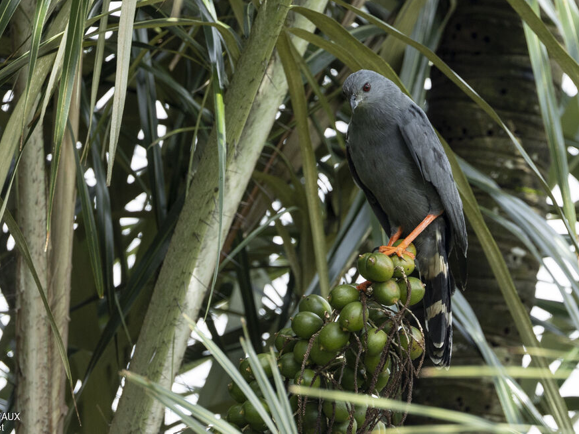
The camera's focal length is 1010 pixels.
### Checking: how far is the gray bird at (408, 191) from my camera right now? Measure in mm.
~1428 mm

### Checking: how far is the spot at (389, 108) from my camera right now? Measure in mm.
~1452 mm

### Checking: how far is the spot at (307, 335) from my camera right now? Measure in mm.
~1023 mm

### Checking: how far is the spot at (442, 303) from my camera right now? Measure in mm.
~1322 mm

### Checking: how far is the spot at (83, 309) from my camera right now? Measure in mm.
~1669 mm

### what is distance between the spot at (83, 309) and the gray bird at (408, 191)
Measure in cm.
~58.8 cm

